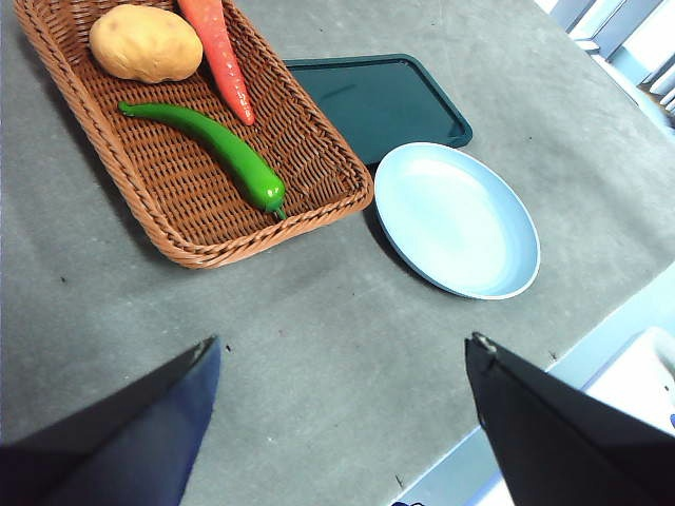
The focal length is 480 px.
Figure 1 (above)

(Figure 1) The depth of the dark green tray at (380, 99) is 59.4 centimeters.
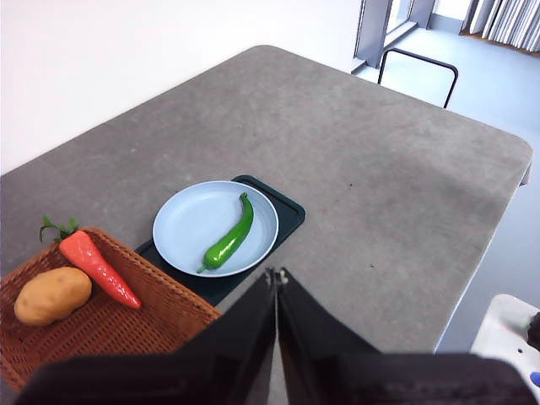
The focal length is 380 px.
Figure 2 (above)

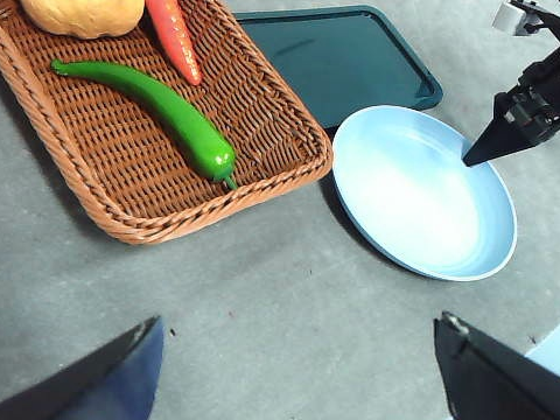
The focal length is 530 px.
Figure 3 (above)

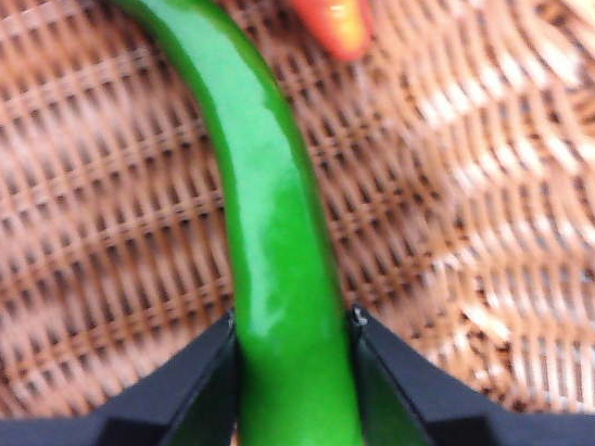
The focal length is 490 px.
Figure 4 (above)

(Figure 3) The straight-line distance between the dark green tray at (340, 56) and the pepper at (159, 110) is 26.1 centimeters.
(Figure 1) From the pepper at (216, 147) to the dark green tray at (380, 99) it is 26.1 centimeters.
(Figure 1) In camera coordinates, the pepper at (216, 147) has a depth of 40.7 centimeters.
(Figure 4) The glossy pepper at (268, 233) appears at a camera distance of 10.8 centimeters.
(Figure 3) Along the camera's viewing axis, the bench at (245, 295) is 39.1 centimeters out.
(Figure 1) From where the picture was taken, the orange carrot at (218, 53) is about 44.7 centimeters away.
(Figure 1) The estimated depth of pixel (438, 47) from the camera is 73.0 centimeters.
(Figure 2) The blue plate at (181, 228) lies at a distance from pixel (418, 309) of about 39.3 centimeters.
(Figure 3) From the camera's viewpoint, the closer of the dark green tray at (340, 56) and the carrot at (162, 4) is the carrot.
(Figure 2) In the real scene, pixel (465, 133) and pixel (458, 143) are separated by 4.5 centimeters, point to point.
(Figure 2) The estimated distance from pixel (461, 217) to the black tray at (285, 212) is 31.4 centimeters.
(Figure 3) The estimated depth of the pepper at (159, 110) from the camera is 41.5 centimeters.
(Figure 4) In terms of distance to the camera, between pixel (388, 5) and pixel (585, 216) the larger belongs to pixel (388, 5).
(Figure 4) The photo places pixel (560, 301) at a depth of 12.7 centimeters.
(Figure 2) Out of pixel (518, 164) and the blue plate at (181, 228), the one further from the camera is pixel (518, 164).
